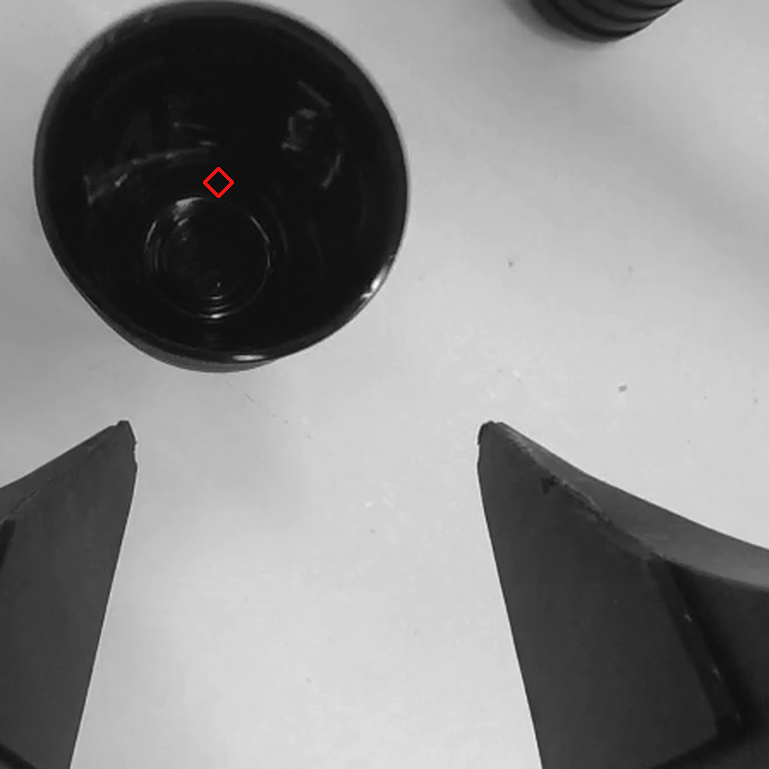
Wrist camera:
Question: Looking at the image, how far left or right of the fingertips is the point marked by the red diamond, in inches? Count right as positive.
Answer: -1.2

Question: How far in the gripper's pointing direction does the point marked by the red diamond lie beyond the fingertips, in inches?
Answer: 4.8

